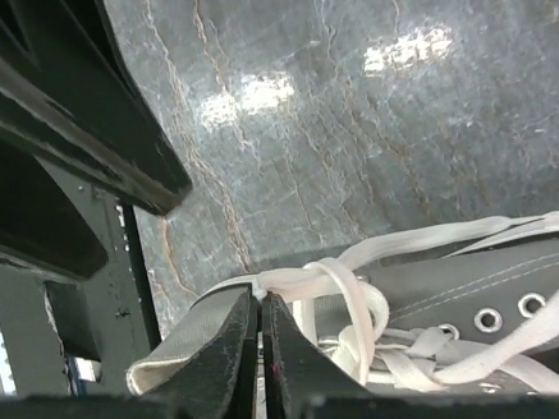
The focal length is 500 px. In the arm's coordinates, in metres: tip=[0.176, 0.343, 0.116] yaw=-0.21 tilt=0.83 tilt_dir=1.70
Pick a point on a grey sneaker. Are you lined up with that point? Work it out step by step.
Grey sneaker: at (558, 304)
Spot straight below the gripper: (294, 284)
Gap right in the picture ≈ 0.087 m
Gap up in the picture ≈ -0.004 m
Picture right, in the arm's axes = (cos(yaw), sin(yaw)) = (cos(-0.21), sin(-0.21)) = (0.978, -0.208)
Picture up, in the arm's axes = (-sin(yaw), cos(yaw)) = (0.208, 0.978)
Move = gap right × picture right + gap up × picture up = 0.087 × (0.978, -0.208) + (-0.004) × (0.208, 0.978) = (0.084, -0.022) m
Target = tip + move = (0.176, 0.343) + (0.084, -0.022) = (0.260, 0.321) m
Distance to move = √(0.084² + (-0.022)²) = 0.087 m
Lined up (within 0.02 m)? 0.087 ≥ 0.02, so no
